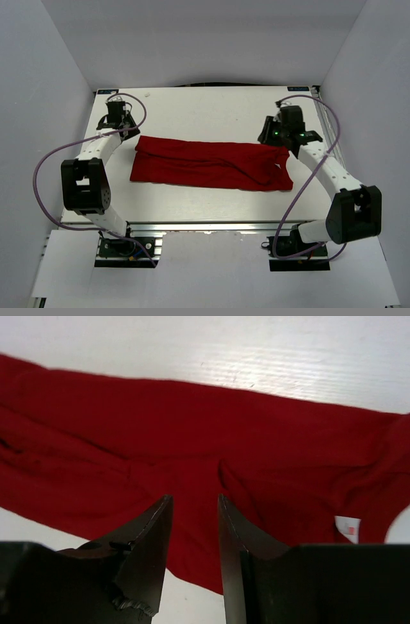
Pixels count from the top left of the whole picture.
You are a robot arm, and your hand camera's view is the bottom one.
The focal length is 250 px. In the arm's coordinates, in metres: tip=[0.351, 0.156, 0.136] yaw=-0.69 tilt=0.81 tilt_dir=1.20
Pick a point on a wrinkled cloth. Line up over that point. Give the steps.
Wrinkled cloth: at (160, 425)
Spot straight below the gripper: (231, 478)
Gap right in the image: about -0.081 m
Gap up in the image: about 0.052 m
Image right, in the arm's axes = (cos(yaw), sin(yaw)) = (cos(-0.69), sin(-0.69)) = (0.771, -0.637)
Image up, in the arm's axes = (-sin(yaw), cos(yaw)) = (0.637, 0.771)
Move = gap right * image right + gap up * image up = -0.081 * (0.771, -0.637) + 0.052 * (0.637, 0.771) = (-0.029, 0.092) m
Target = tip + move = (0.351, 0.156) + (-0.029, 0.092) = (0.322, 0.248) m
Distance to move = sqrt((-0.029)^2 + 0.092^2) = 0.096 m
Lined up before moving (within 0.02 m)? 0.096 >= 0.02, so no
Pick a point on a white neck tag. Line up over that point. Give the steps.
White neck tag: at (347, 526)
Spot straight below the gripper: (231, 478)
Gap right in the image: about 0.110 m
Gap up in the image: about -0.042 m
Image right, in the arm's axes = (cos(yaw), sin(yaw)) = (cos(-0.69), sin(-0.69)) = (0.771, -0.637)
Image up, in the arm's axes = (-sin(yaw), cos(yaw)) = (0.637, 0.771)
Move = gap right * image right + gap up * image up = 0.110 * (0.771, -0.637) + (-0.042) * (0.637, 0.771) = (0.058, -0.102) m
Target = tip + move = (0.351, 0.156) + (0.058, -0.102) = (0.409, 0.054) m
Distance to move = sqrt(0.058^2 + (-0.102)^2) = 0.117 m
Lined up before moving (within 0.02 m)? 0.117 >= 0.02, so no
